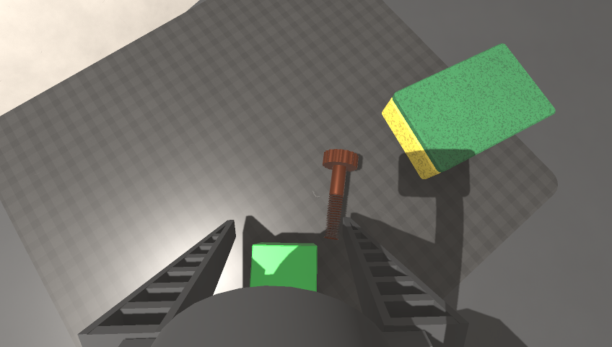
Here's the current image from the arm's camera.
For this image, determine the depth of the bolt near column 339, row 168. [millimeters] 169 millimeters
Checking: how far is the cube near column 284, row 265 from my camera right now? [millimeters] 137 millimeters
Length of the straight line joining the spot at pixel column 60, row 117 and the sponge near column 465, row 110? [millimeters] 290 millimeters
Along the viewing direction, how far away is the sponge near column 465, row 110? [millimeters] 168 millimeters
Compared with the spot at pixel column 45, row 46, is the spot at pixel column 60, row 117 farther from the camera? no
